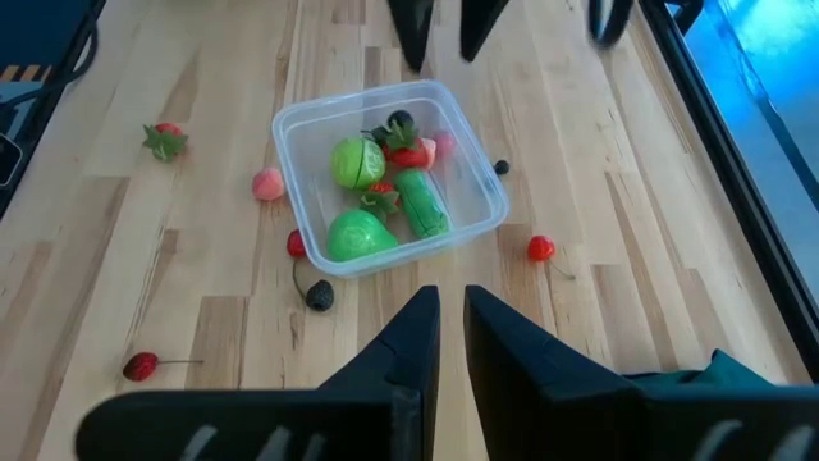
[INFO] hand lateral shift for the pink berry: 15.0cm left
[INFO] the pink berry distance along gripper axis: 28.8cm
